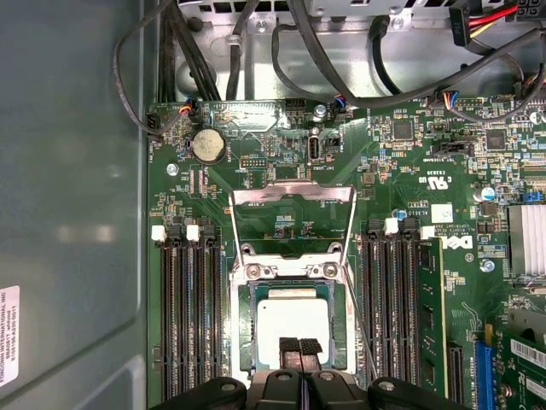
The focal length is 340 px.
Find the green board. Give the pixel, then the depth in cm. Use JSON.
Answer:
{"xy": [409, 171], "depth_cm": 21.1}

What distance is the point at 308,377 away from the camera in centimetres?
11.0

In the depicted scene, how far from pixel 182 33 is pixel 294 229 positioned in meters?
0.15

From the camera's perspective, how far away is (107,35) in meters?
0.17

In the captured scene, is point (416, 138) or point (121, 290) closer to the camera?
point (121, 290)

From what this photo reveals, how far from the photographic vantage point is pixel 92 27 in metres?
0.16

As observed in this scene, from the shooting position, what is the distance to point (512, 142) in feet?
0.69

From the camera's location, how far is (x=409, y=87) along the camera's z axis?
0.23 meters

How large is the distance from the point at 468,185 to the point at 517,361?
10.0 cm

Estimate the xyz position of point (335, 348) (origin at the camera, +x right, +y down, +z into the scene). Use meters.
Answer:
(0.039, 0.084, 0.204)

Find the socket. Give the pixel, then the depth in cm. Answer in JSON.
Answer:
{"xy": [290, 270], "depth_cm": 20.3}

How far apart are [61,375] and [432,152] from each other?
224 mm

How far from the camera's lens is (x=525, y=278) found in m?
0.20

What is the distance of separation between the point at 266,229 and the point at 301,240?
0.90 inches

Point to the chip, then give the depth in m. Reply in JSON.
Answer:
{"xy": [292, 317], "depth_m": 0.199}

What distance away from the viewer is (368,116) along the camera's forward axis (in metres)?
0.21

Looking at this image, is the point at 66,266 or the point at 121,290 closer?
the point at 66,266

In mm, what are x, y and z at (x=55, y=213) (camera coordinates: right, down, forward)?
(-85, 1, 131)

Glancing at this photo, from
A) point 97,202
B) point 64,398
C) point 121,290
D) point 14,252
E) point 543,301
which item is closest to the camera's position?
point 14,252

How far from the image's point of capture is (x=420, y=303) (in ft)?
0.66
